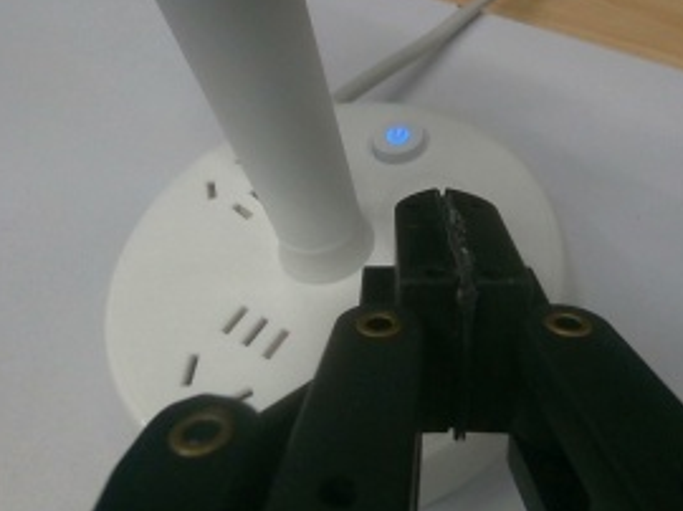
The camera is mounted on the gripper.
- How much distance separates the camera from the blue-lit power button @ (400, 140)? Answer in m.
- 0.159 m, roughly.
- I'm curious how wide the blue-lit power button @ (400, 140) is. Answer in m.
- Roughly 0.015 m.
